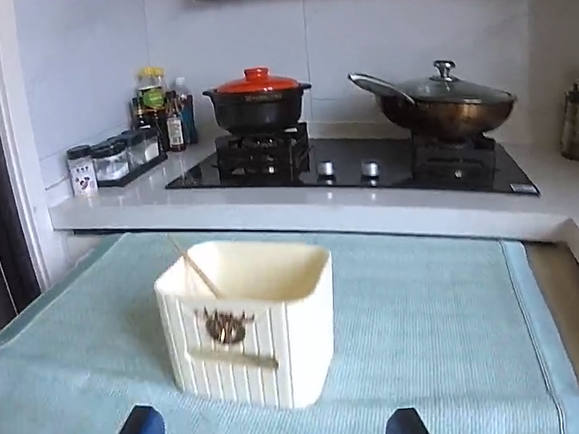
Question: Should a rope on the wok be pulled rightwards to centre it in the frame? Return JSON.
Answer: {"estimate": "no"}

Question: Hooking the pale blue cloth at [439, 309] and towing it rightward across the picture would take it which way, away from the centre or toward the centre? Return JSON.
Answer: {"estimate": "away from the centre"}

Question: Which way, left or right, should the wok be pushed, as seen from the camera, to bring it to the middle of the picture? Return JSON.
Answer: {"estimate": "left"}

